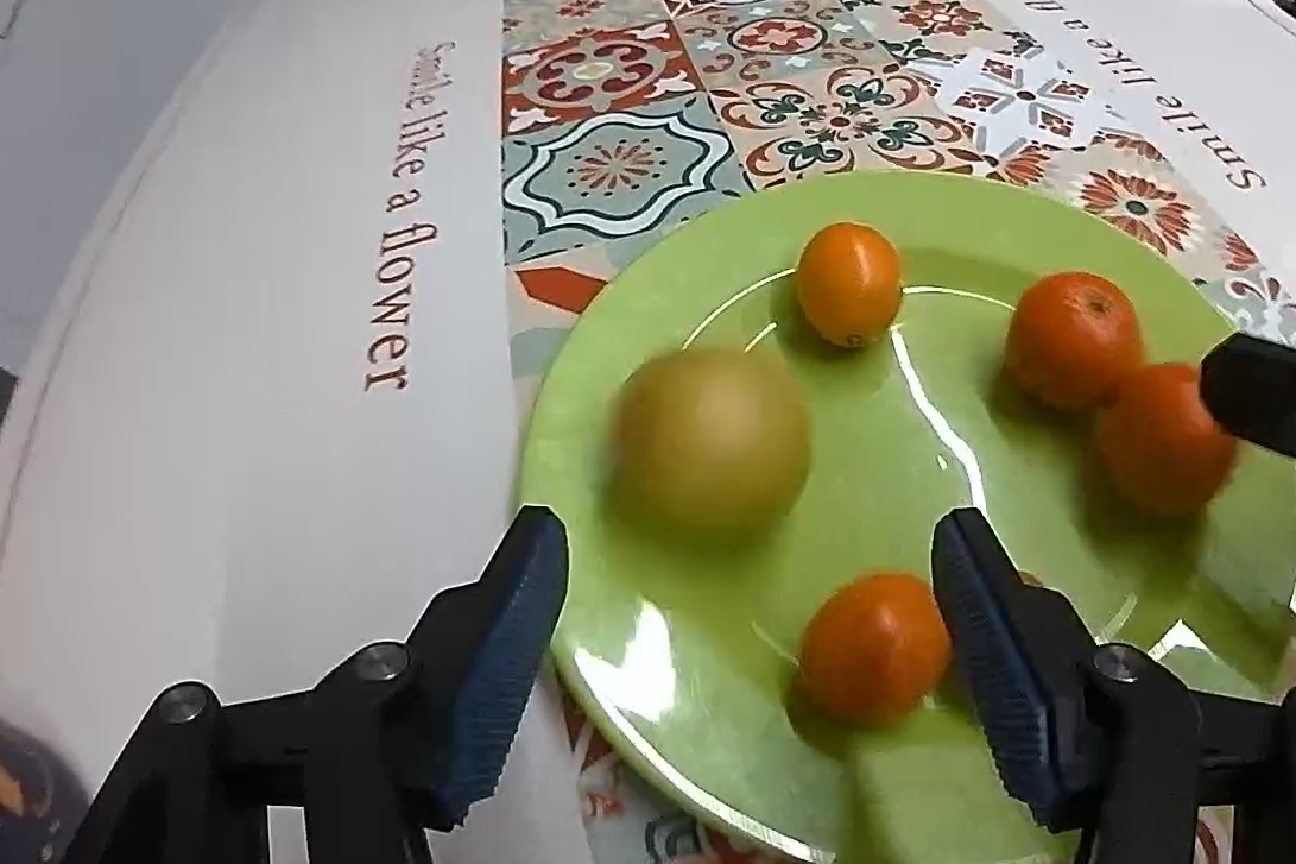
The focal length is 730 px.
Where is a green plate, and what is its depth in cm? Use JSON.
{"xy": [675, 645], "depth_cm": 15.5}
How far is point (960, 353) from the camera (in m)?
0.217
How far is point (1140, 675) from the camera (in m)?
0.068
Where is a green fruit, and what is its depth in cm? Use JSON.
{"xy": [708, 426], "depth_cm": 16.1}
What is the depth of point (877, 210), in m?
0.243
